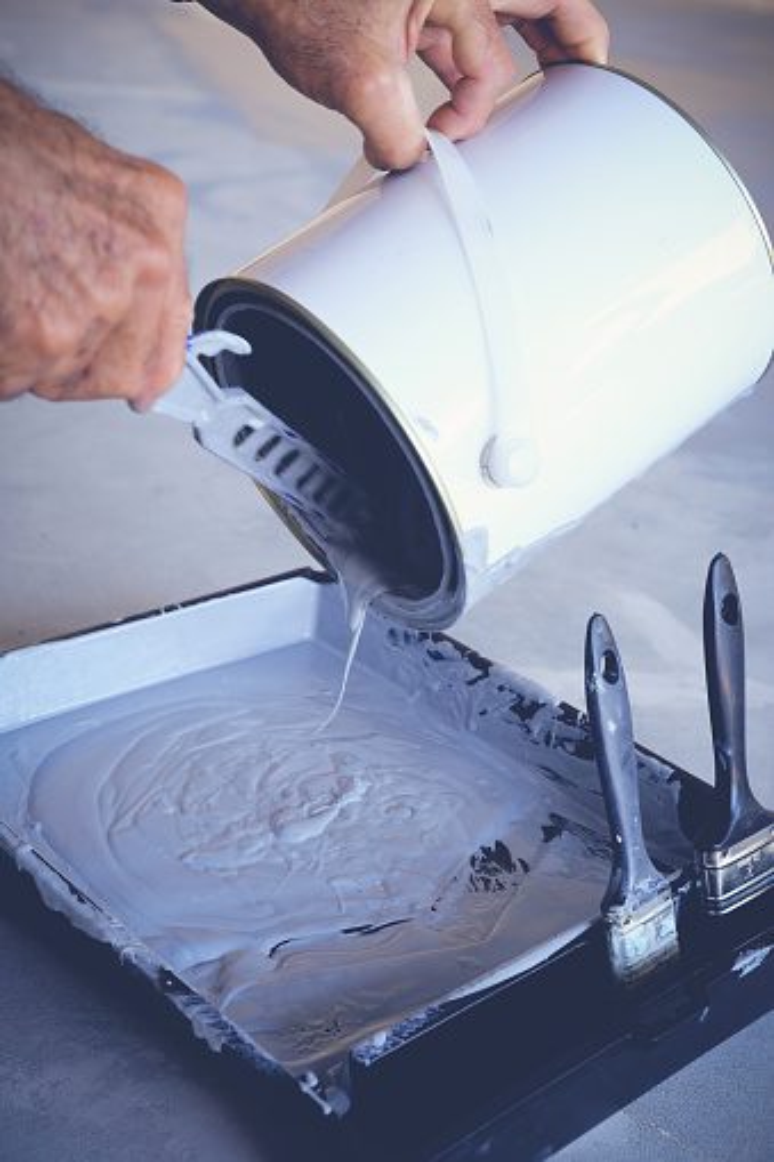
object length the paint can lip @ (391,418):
15.9 cm
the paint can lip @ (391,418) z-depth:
96.0 cm
